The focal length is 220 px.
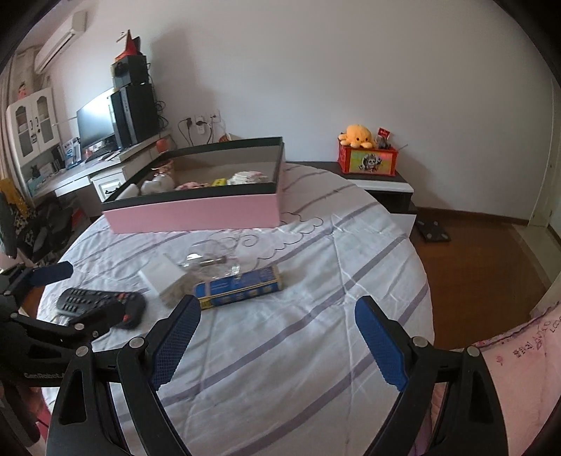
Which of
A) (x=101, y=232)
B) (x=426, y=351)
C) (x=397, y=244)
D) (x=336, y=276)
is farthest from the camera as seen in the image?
(x=101, y=232)

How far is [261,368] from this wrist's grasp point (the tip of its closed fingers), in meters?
0.054

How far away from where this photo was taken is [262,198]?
23.7cm

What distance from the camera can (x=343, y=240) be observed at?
229mm

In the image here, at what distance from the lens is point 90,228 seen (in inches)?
12.03

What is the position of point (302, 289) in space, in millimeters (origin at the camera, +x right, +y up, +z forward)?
(23, -43, 184)

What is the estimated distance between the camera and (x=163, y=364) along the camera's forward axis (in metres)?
0.067

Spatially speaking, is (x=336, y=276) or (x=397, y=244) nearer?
(x=336, y=276)

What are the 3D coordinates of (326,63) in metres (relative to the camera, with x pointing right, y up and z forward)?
(0.283, 0.998, 0.892)

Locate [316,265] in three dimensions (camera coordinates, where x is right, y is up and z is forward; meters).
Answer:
(0.038, -0.024, 0.205)

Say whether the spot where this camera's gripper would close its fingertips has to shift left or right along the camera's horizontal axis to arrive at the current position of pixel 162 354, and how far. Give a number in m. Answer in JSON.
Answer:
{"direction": "left", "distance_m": 0.046}

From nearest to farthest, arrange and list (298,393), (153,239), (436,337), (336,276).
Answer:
(298,393), (336,276), (153,239), (436,337)

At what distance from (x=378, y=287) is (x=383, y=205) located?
1028mm

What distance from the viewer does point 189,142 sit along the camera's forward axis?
123.8cm

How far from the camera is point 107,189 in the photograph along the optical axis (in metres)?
0.897

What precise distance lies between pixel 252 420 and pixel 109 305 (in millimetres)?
124

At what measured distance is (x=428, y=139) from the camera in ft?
3.518

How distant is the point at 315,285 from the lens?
7.35 inches

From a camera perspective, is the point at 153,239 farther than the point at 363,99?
No

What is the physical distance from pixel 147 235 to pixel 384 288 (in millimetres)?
303

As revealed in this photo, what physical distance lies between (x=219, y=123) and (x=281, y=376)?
4.496 ft

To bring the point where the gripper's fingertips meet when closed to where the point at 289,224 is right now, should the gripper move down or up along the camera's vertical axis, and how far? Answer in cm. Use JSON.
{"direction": "up", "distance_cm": 5.5}

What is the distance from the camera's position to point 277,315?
16.6 cm

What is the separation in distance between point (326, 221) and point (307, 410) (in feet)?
0.679

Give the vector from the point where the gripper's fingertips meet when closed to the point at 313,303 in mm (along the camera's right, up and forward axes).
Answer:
(30, -16, 42)

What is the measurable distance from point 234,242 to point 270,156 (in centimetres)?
25.4

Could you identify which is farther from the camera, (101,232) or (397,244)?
(101,232)
